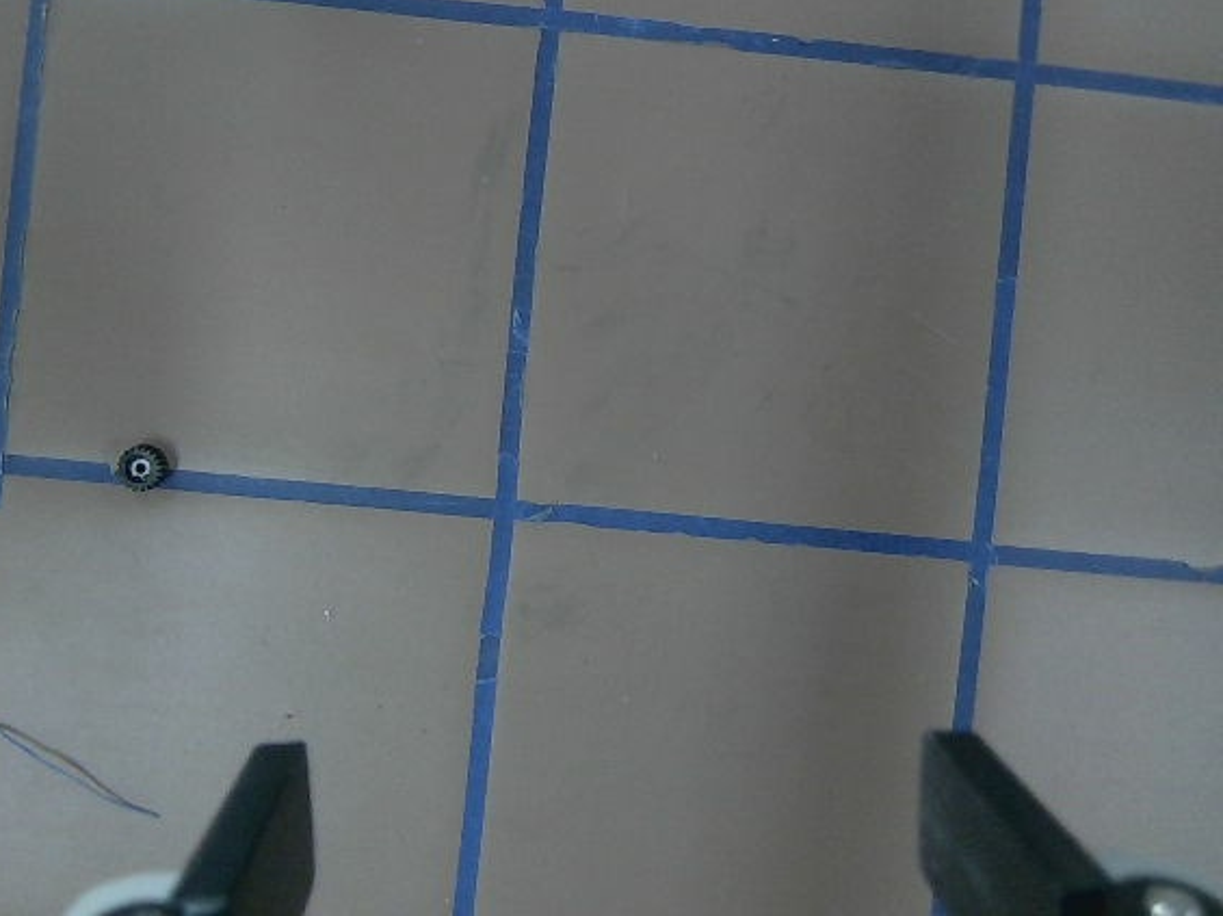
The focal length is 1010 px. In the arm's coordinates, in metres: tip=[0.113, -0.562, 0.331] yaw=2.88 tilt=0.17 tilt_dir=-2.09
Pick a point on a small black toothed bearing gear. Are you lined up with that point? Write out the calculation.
Small black toothed bearing gear: pixel (143, 466)
Where the gripper would land: (534, 552)
Offset right in the image ≈ -0.185 m
Offset up in the image ≈ 0.047 m
Image right, in the arm's axes = (cos(yaw), sin(yaw)) = (cos(2.88), sin(2.88)) = (-0.966, 0.259)
Image up, in the arm's axes = (-sin(yaw), cos(yaw)) = (-0.259, -0.966)
Move = offset right × image right + offset up × image up = -0.185 × (-0.966, 0.259) + 0.047 × (-0.259, -0.966) = (0.167, -0.093) m
Goal = tip + move = (0.113, -0.562) + (0.167, -0.093) = (0.280, -0.655) m
Length of the move = √(0.167² + (-0.093)²) = 0.191 m
Lined up (within 0.02 m)? 0.191 ≥ 0.02, so no
